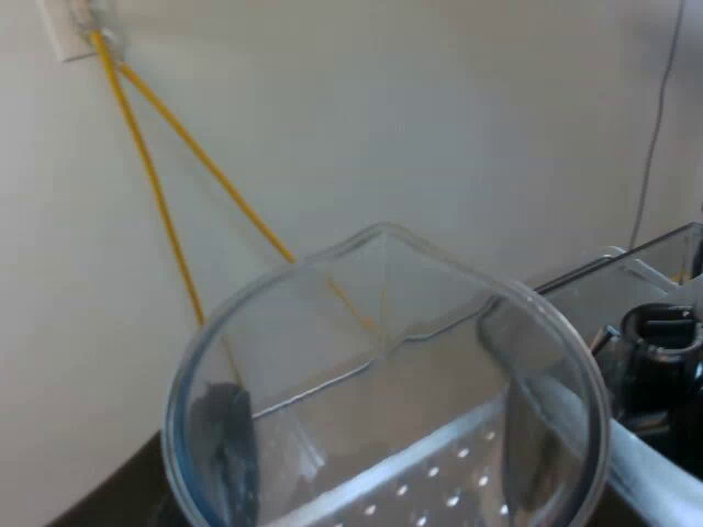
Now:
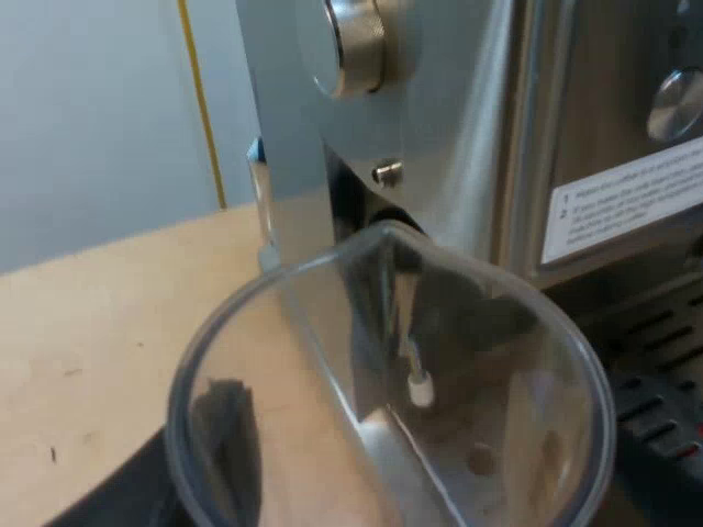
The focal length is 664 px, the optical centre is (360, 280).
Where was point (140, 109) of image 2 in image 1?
[151, 349]
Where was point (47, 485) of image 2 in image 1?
out of view
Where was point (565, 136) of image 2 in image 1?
out of view
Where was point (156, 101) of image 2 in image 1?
[167, 339]
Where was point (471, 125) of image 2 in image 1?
out of view
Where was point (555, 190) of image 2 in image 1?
out of view
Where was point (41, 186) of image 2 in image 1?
[60, 431]
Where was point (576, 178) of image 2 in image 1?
out of view
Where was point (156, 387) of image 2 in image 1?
out of view
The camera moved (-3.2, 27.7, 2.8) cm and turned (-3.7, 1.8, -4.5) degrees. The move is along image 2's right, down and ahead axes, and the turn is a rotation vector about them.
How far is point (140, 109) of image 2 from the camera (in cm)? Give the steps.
Match in image 1: (151, 349)
Lens distortion: small
With the camera's turn undone = (151, 349) rotated by (3.7, -1.8, 4.5) degrees = (126, 289)
Parallax in y = 289 - 109 = 180 px
Pixels from centre = 289 - 280 = 9 px
Depth = (focal length * move down - pixels from centre * move ahead) / parallax = (664 * 27.7 - 9 * 2.8) / 180 = (18392.8 - 25.2) / 180 = 18367.6 / 180 = 102.0 cm
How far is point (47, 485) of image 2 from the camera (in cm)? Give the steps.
Match in image 1: out of view, so can't triangulate
Depth ~ 41.3 cm
